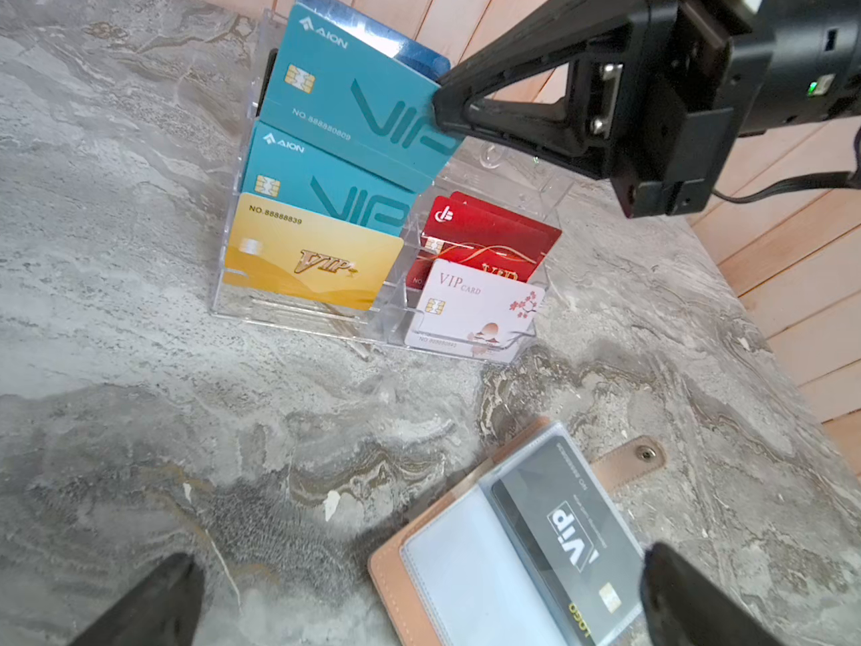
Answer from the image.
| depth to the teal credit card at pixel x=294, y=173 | 0.221 m |
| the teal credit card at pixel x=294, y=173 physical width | 0.029 m |
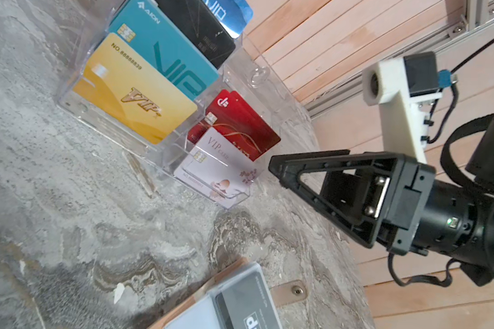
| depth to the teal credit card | 0.205 m |
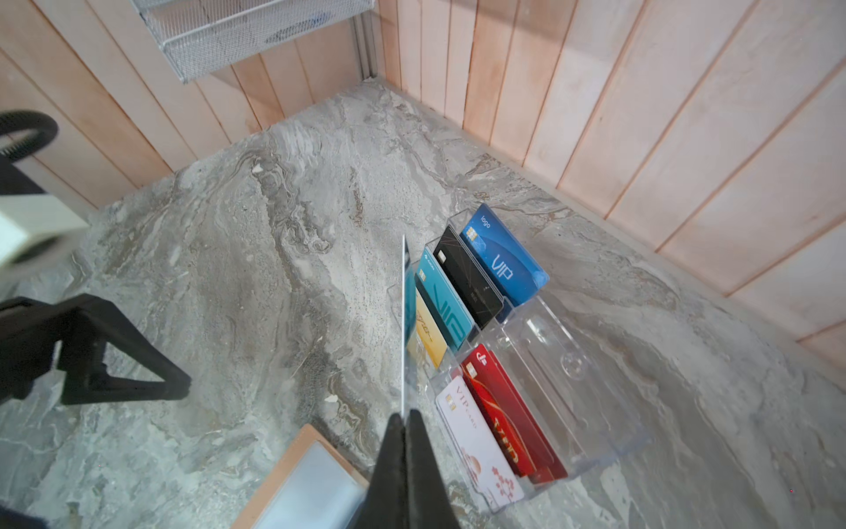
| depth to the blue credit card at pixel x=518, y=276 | 0.237 m |
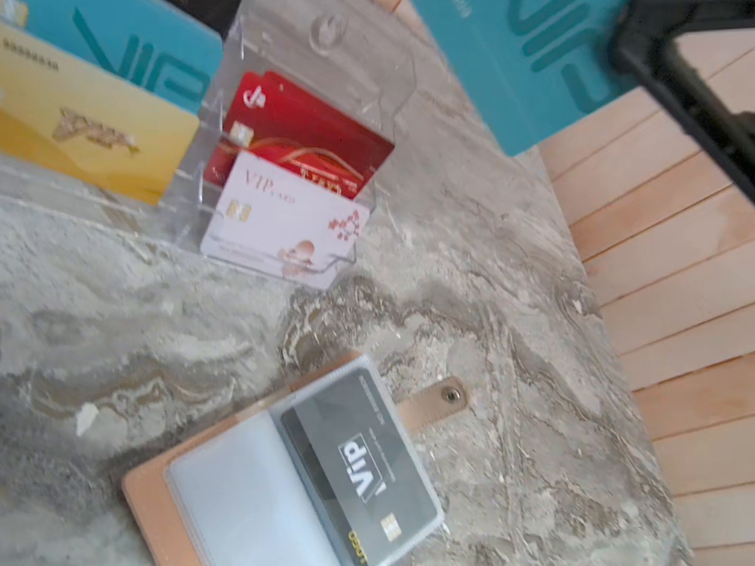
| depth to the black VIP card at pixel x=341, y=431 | 0.263 m |
